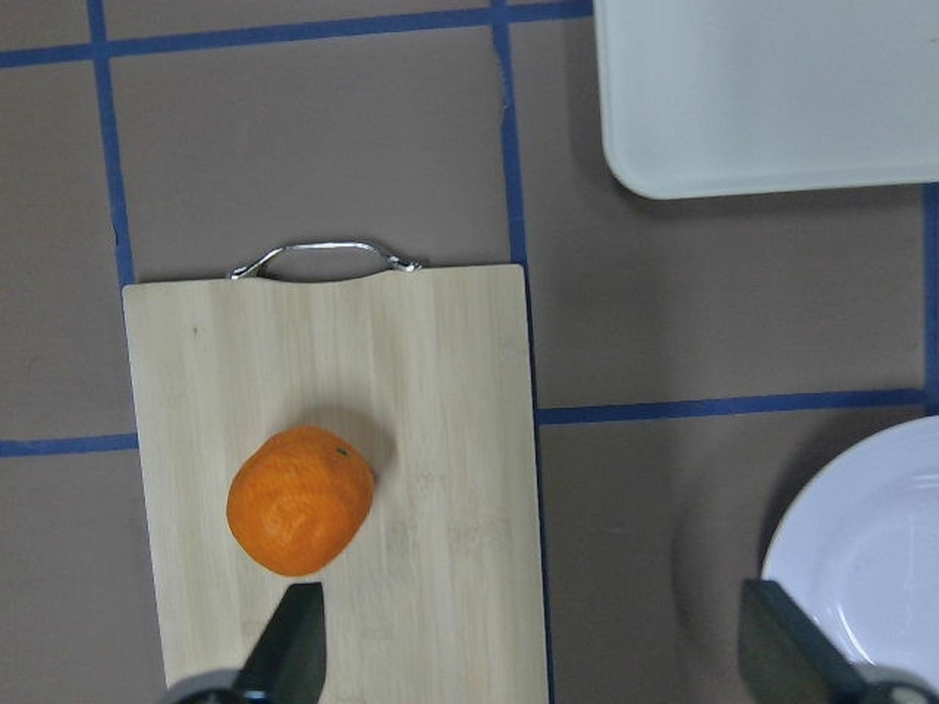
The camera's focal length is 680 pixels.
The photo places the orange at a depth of 12 inches.
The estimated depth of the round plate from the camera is 14 inches.
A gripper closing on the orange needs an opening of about 3 inches.
